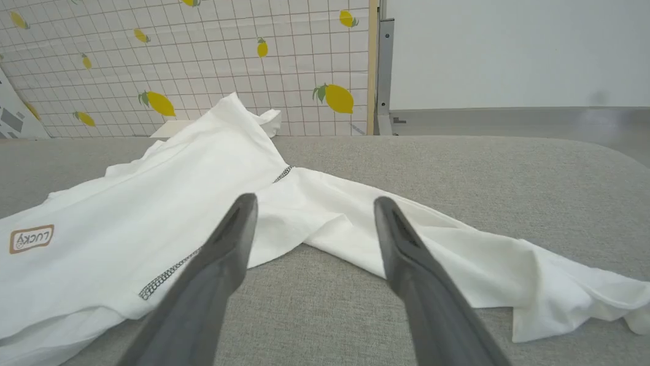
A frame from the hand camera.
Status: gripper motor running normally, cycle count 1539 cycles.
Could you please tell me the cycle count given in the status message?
1539 cycles

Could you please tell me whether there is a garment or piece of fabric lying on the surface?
Yes, there is.

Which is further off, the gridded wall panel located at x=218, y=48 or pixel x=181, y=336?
the gridded wall panel located at x=218, y=48

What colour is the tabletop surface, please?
Grey

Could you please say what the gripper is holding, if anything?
It isn't holding anything.

